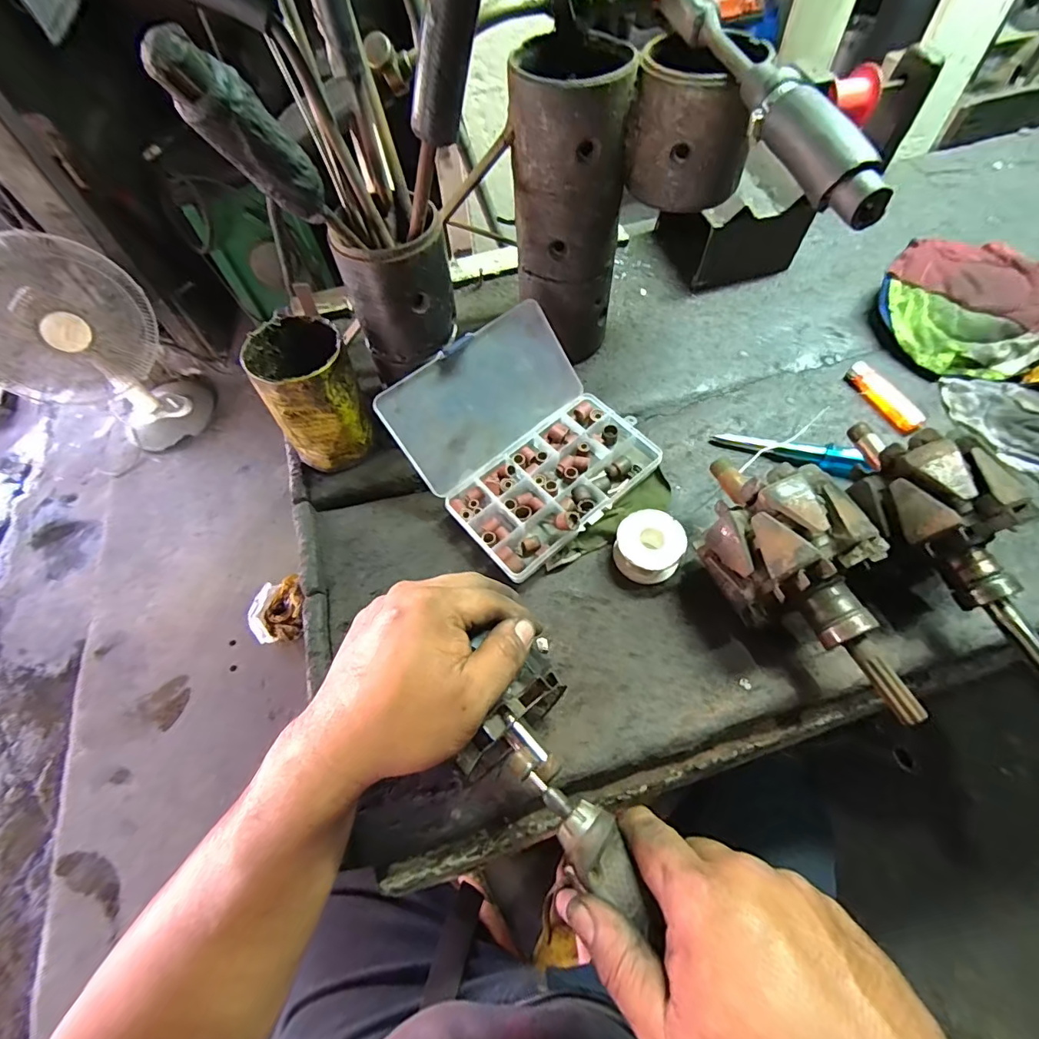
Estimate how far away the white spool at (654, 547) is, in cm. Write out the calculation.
Edge pixels: (649, 509), (649, 585)
Physical size ≈ 6.2 cm
Size in pixels = 585 − 509 = 76 px
Focal length ≈ 490 px
Depth = focal length × physical size / size in pixels = 490 × 6.2 / 76 = 40.0 cm
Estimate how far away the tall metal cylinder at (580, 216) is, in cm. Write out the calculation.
Edge pixels: (605, 33), (569, 359)
Physical size ≈ 29.1 cm
Size in pixels = √((605 − 569)² + (359 − 33)²) = 328 px
Depth = focal length × physical size / size in pixels = 490 × 29.1 / 328 = 43.5 cm
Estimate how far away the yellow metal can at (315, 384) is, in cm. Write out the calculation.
Edge pixels: (269, 319), (359, 461)
Physical size ≈ 14.5 cm
Size in pixels = √((359 − 269)² + (461 − 319)²) = 168 px
Depth = focal length × physical size / size in pixels = 490 × 14.5 / 168 = 42.3 cm
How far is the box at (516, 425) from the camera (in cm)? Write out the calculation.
Edge pixels: (447, 348), (593, 523)
Physical size ≈ 19.6 cm
Size in pixels = √((593 − 447)² + (523 − 348)²) = 228 px
Depth = focal length × physical size / size in pixels = 490 × 19.6 / 228 = 42.1 cm
